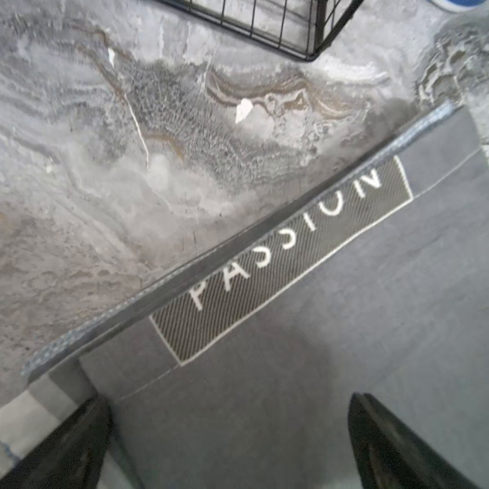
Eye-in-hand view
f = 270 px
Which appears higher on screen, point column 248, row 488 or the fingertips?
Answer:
the fingertips
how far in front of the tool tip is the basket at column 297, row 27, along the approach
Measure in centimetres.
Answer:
10.8
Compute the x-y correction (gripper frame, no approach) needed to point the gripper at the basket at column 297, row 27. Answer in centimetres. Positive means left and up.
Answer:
(-3.4, 11.9)
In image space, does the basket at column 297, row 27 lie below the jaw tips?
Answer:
no
